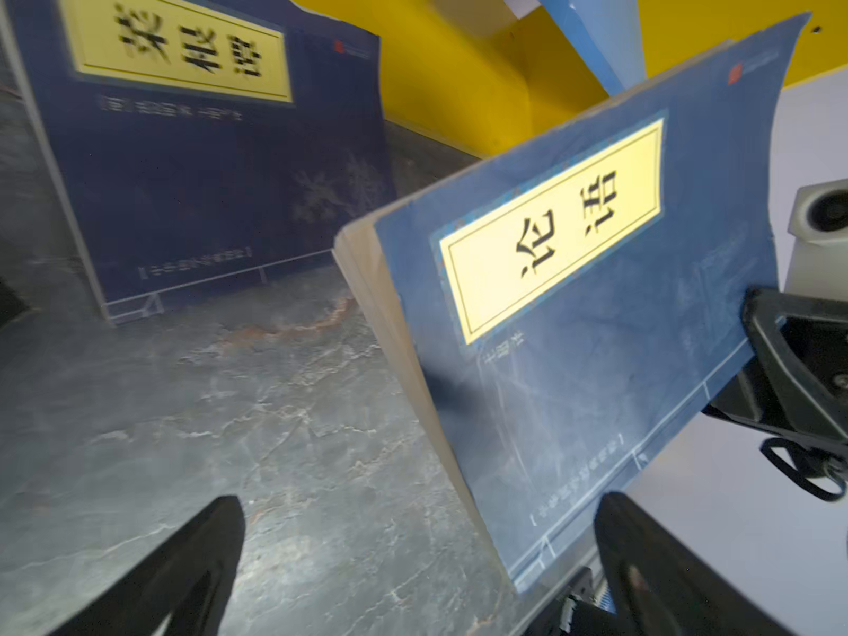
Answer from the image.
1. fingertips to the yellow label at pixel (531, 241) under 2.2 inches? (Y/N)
N.
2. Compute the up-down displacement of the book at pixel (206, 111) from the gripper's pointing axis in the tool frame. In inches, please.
Up by 3.6 inches.
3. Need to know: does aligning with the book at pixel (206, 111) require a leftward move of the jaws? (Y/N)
Y.
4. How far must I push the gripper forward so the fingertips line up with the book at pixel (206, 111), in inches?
Roughly 4.9 inches.
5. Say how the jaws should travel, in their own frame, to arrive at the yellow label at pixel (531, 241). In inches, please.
Right by 1.5 inches, then up by 2.2 inches, then forward by 1.8 inches.
